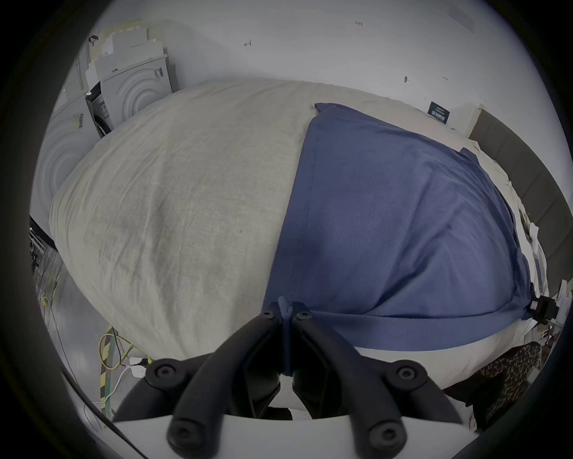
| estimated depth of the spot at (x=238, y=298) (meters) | 0.11 |
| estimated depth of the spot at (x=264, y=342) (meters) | 0.07 |
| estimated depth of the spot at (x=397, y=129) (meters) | 0.29 |
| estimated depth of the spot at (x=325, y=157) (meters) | 0.20 |
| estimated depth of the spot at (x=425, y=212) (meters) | 0.16 |
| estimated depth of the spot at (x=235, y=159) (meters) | 0.20 |
